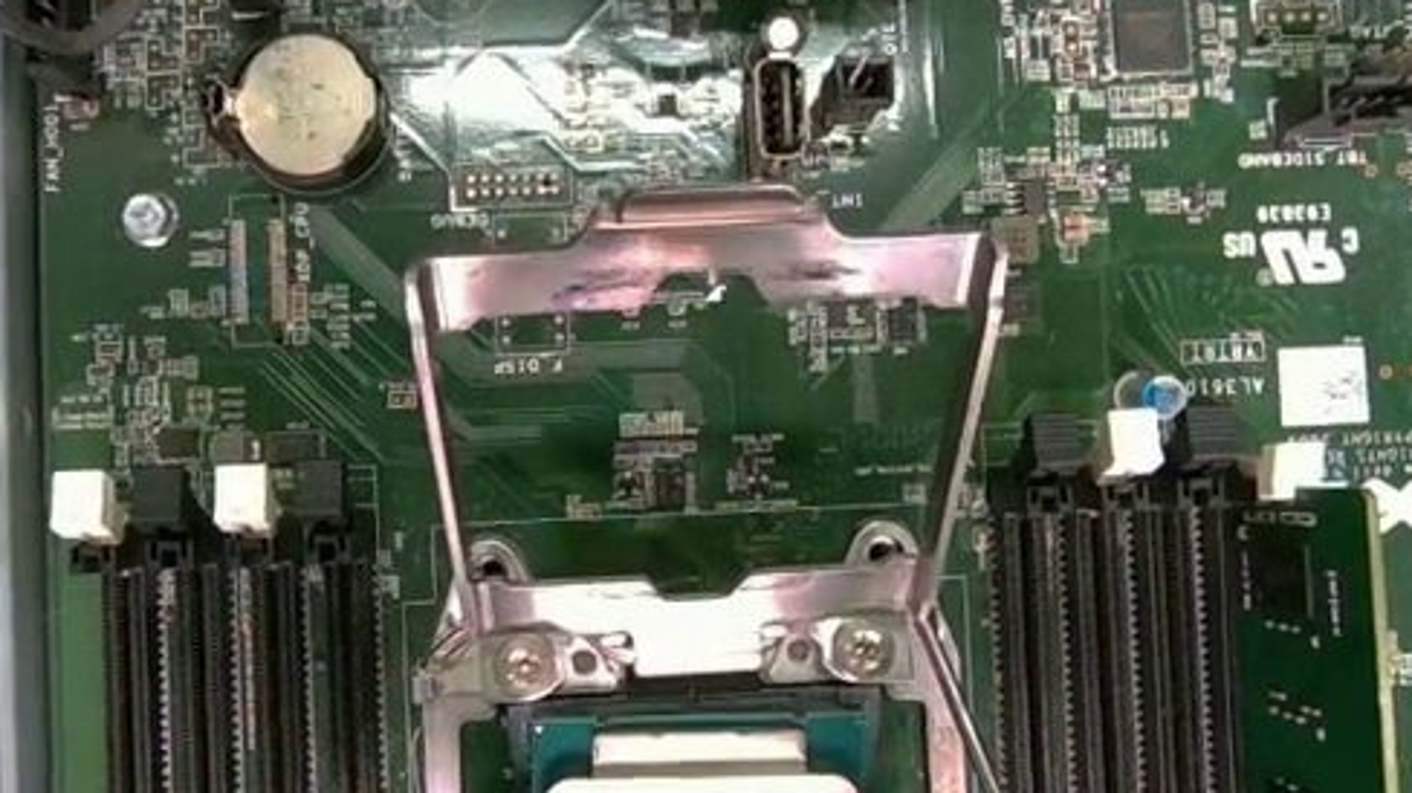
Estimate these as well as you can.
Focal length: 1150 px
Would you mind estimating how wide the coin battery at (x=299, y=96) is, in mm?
approx. 24 millimetres
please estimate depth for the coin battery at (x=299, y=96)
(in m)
approx. 0.158 metres
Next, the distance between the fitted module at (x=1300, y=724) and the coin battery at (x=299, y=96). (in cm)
approx. 15.7 centimetres
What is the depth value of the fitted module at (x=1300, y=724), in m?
approx. 0.146 metres
